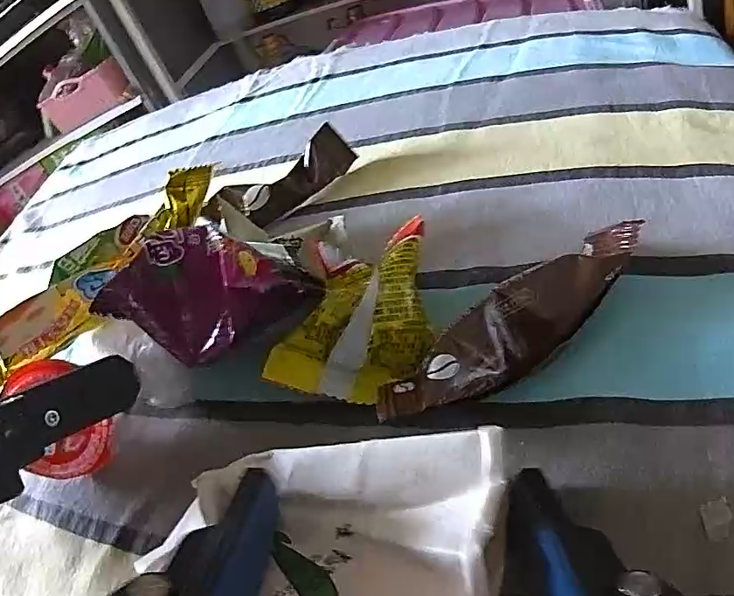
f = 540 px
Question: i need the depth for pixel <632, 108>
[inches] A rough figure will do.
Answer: It's roughly 8 in from the lens.

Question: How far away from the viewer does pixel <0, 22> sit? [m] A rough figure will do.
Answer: The depth is 0.82 m.

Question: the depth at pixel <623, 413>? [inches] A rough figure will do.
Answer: Looks like 5 in.

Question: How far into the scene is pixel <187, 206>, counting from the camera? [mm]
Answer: Maybe 204 mm.

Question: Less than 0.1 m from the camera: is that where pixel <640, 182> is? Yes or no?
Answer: No

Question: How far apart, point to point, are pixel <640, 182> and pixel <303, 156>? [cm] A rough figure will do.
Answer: Best guess: 14 cm.

